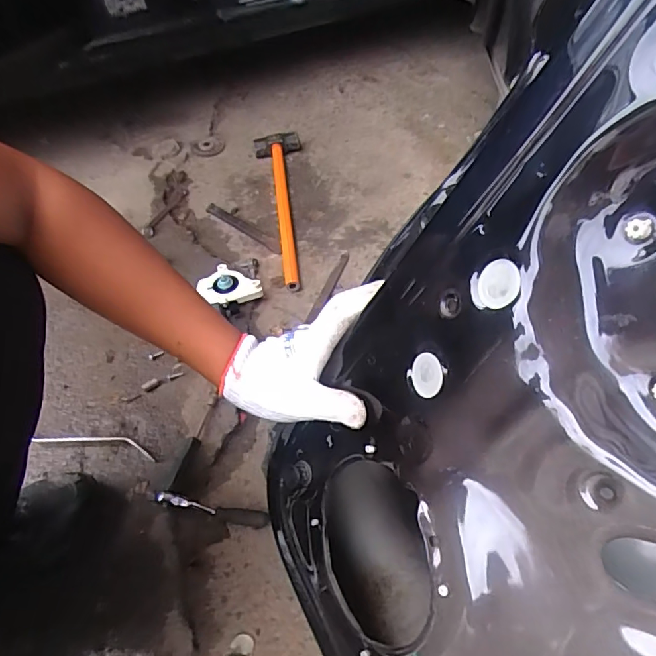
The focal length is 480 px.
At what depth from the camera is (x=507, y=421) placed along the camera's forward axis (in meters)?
0.299

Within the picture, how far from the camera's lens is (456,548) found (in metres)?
0.322

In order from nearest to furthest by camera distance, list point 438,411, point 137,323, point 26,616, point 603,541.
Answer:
point 603,541, point 438,411, point 137,323, point 26,616

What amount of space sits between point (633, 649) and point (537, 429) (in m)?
0.132

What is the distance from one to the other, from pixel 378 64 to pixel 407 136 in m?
0.190

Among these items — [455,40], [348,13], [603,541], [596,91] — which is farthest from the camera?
[455,40]

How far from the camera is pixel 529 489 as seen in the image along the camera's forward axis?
11.79 inches

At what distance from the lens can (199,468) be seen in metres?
0.670

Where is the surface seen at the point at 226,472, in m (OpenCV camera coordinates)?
(-0.142, 0.201, 0.675)

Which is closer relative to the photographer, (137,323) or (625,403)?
(625,403)

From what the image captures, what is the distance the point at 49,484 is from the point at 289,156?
0.756m

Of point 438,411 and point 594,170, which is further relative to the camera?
point 438,411

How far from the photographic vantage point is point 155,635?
0.563m

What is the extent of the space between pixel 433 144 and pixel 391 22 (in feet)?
0.783

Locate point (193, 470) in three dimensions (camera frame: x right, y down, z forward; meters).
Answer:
(-0.185, 0.196, 0.667)

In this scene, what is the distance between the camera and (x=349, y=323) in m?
0.408

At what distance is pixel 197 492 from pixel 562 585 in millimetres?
478

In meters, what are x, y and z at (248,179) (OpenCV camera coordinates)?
(-0.171, -0.318, 1.038)

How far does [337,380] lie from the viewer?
16.43 inches

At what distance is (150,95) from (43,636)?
0.939 meters

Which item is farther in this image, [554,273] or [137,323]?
[137,323]

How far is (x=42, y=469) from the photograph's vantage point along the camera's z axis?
685mm

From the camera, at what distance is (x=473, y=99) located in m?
1.120
